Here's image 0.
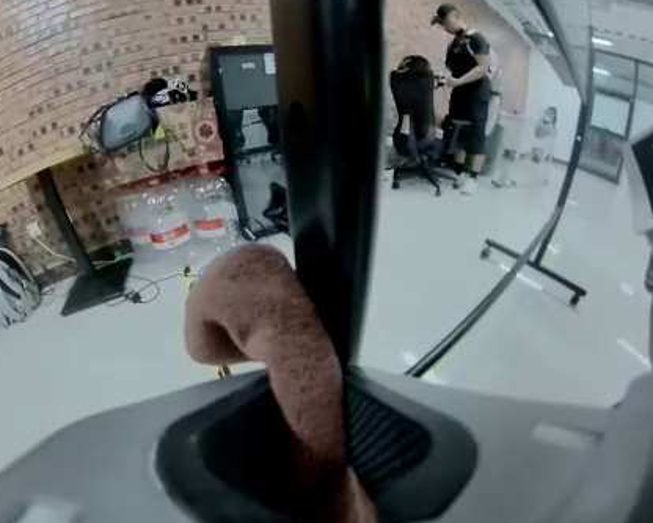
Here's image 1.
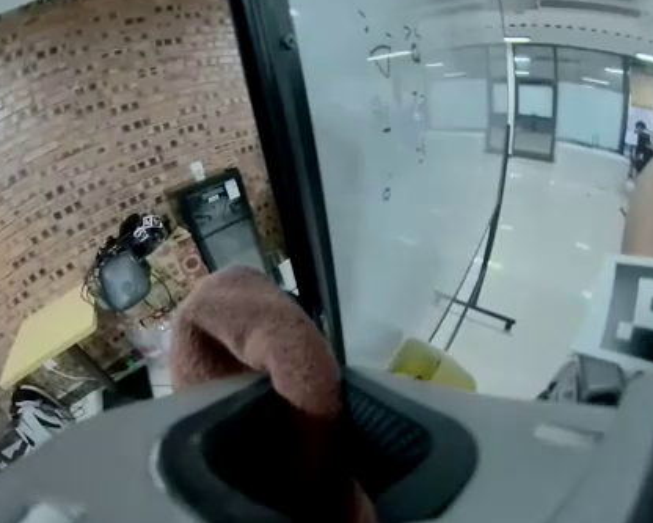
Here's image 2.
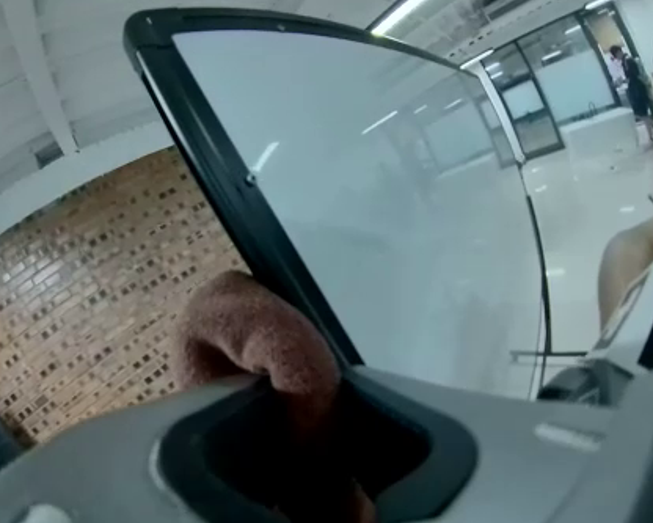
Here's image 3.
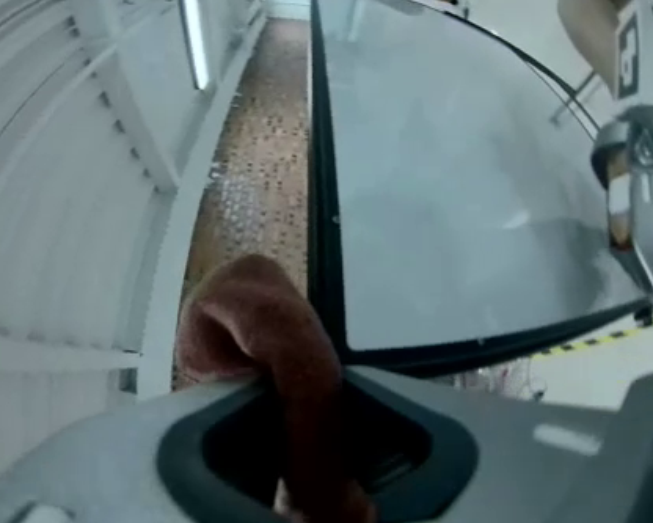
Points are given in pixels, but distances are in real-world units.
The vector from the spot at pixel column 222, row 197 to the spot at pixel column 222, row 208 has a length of 4 inches.
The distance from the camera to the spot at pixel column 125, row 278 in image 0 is 40 inches.
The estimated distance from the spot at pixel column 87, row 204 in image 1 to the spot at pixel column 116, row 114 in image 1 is 21 inches.
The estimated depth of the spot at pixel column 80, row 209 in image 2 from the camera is 38 inches.
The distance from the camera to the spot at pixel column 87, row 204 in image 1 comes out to 36 inches.
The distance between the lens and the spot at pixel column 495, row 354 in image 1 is 47 inches.
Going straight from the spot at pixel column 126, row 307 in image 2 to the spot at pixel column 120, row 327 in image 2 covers 5 inches.
